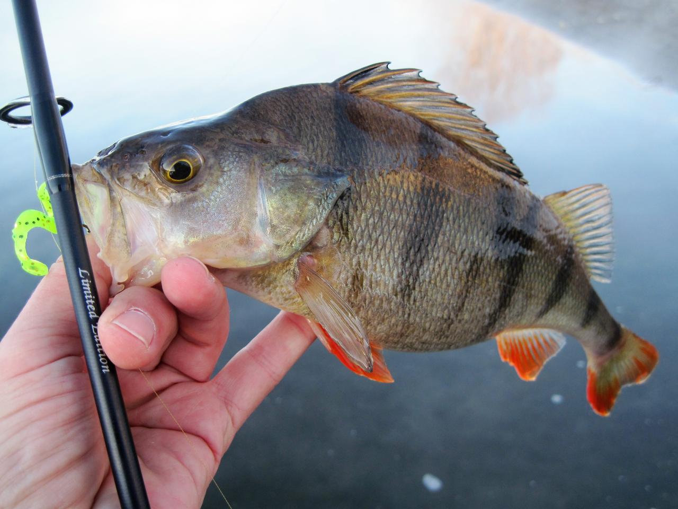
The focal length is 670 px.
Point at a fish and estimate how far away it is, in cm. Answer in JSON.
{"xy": [369, 225], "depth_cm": 25.3}
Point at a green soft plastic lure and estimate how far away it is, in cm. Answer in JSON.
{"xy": [28, 226], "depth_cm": 22.5}
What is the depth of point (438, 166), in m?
0.269
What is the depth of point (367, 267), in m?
0.255
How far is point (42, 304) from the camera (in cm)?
24.4
